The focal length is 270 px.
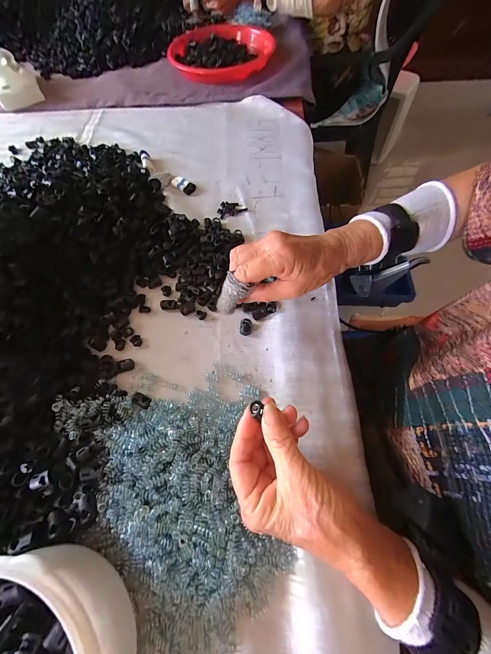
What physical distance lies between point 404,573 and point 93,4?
113.1 centimetres

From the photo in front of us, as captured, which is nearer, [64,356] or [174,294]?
[64,356]

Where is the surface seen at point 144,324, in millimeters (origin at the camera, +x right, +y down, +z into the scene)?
(-131, -3, 344)

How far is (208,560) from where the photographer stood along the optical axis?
8.78 inches

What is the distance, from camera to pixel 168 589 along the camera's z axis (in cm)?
21.6

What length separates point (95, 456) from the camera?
24.4 centimetres

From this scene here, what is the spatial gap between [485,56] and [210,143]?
1078mm

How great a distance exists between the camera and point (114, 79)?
23.45 inches

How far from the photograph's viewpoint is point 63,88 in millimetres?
620

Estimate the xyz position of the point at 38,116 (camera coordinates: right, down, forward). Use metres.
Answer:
(-0.435, -0.442, 0.559)

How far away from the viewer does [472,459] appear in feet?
0.74

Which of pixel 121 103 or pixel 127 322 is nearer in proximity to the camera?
pixel 127 322

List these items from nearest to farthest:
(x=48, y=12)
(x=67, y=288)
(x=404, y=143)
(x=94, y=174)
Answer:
(x=67, y=288) < (x=94, y=174) < (x=48, y=12) < (x=404, y=143)

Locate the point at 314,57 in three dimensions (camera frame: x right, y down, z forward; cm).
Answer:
(15.8, -61.9, 61.0)

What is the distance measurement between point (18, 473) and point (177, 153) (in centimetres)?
52.4

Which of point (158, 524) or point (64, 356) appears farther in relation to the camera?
point (64, 356)

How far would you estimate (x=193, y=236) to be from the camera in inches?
15.15

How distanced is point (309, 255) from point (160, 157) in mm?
403

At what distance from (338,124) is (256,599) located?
957 millimetres

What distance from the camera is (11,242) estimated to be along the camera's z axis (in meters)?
0.31

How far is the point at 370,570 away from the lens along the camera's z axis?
0.571 ft

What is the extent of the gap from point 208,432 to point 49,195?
35.2 centimetres

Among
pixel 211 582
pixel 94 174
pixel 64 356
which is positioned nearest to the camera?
pixel 211 582
